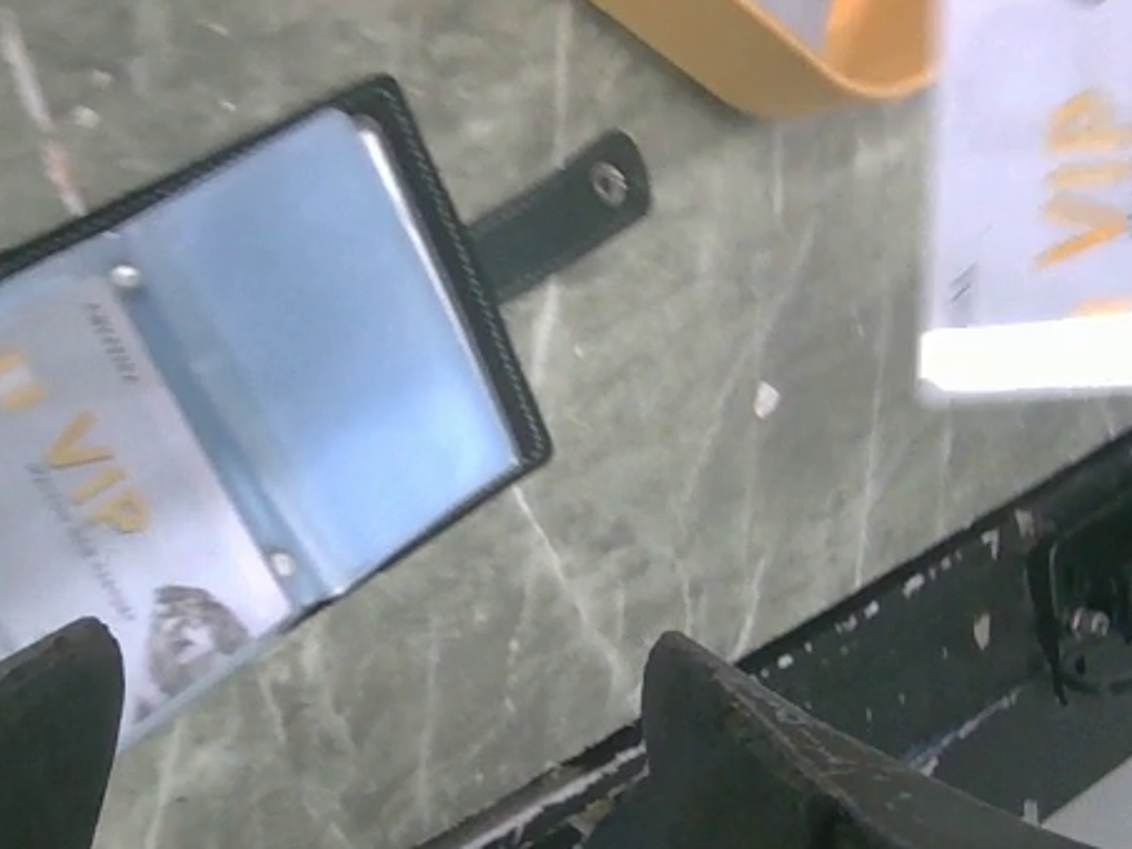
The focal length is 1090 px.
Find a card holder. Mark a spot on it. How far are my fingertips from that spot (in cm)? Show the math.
Where the fingertips would meet: at (378, 642), depth ≈ 14.9 cm
Card holder: at (156, 427), depth ≈ 22.9 cm
Ahead = object depth - fingertip depth = 22.9 - 14.9 = 8.0 cm
Right of the fingertips ≈ -5.0 cm
Down from the fingertips ≈ -3.6 cm
Distance = sqrt(ahead^2 + right^2 + down^2) = sqrt(8.0^2 + (-5.0)^2 + (-3.6)^2) = 10.1 cm
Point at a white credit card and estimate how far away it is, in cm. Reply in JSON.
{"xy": [1123, 133], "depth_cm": 16.8}
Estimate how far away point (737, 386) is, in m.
0.316
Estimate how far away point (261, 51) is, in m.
0.241
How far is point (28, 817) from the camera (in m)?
0.114
